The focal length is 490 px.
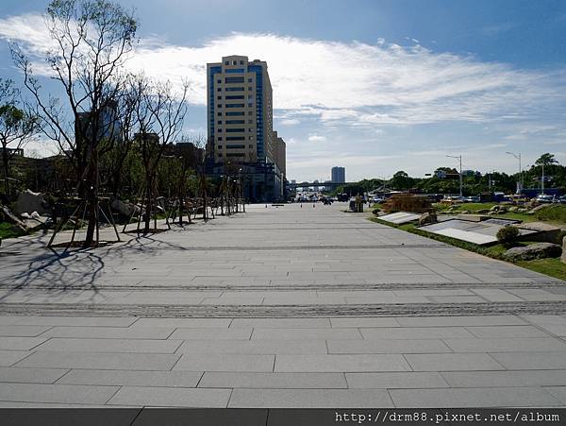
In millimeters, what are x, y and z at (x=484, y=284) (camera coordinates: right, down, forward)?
(3603, 1282, 8727)

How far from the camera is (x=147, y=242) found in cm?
1750

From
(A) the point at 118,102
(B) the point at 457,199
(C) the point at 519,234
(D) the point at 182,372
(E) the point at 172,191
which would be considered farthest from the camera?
(B) the point at 457,199

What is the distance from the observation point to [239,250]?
14.5 metres

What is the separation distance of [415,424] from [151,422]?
1922 millimetres

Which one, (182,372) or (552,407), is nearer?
(552,407)

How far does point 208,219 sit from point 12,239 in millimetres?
15577

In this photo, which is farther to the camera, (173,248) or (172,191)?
(172,191)

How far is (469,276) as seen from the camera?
9.62 m

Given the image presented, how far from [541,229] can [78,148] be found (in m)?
15.7

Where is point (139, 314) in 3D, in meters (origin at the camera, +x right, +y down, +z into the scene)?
(-2.02, 1.42, 6.86)

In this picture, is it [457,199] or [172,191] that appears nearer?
[172,191]

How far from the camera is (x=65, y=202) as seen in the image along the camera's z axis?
2027 centimetres

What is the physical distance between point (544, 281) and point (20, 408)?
8.45m

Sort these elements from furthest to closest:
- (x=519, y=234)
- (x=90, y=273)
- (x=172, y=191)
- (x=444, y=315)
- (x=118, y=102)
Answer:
(x=172, y=191)
(x=118, y=102)
(x=519, y=234)
(x=90, y=273)
(x=444, y=315)

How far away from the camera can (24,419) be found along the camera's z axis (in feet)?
11.9

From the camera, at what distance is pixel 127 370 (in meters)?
4.64

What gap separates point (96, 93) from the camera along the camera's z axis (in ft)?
56.0

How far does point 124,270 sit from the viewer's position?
10812 mm

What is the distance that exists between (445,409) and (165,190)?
43.3 meters

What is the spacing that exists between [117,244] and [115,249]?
1.71 m

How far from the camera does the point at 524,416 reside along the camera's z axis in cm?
362

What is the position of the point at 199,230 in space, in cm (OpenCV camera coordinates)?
(-409, 83, 2389)
